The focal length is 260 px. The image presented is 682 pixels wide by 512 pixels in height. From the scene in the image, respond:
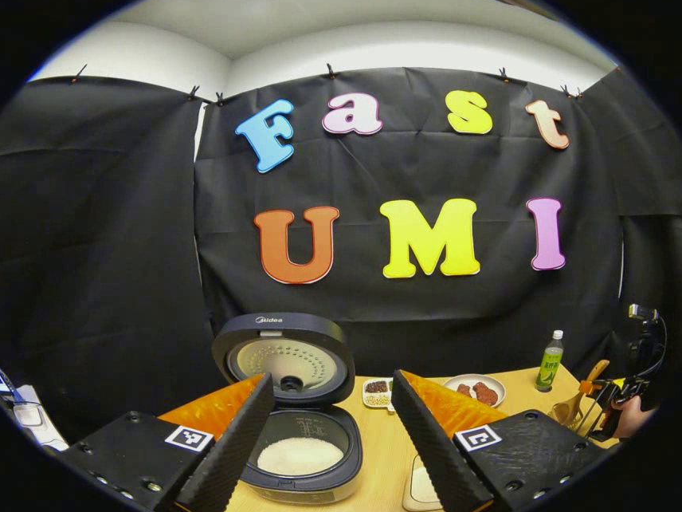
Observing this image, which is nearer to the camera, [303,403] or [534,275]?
[303,403]

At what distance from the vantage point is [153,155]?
2.307ft

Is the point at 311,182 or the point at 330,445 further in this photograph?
the point at 311,182

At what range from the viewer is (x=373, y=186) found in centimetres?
84.2

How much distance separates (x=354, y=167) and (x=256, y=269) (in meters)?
0.557

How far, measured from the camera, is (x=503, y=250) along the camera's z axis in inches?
29.08

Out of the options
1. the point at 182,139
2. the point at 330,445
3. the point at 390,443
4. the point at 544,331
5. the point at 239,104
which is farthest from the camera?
the point at 239,104

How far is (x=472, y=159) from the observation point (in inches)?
29.71

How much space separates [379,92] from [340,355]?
3.342 ft

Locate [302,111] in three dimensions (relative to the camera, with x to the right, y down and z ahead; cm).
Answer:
(-15.6, -67.0, 87.3)

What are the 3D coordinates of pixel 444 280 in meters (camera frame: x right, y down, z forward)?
(0.349, 0.090, 0.800)

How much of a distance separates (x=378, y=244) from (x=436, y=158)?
15.88 inches

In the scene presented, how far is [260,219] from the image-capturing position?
930 mm

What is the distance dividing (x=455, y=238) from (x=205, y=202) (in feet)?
3.160

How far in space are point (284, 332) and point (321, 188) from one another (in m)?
0.695

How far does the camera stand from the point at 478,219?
76.8cm

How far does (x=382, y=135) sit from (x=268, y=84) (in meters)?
0.640

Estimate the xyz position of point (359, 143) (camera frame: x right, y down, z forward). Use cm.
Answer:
(6.7, -46.4, 83.9)

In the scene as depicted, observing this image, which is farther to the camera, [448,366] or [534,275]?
[448,366]

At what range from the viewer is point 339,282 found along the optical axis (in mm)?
875

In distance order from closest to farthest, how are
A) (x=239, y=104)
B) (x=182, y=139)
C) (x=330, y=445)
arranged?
(x=330, y=445) → (x=182, y=139) → (x=239, y=104)

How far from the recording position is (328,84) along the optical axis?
2.769ft

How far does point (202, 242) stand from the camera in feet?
3.045
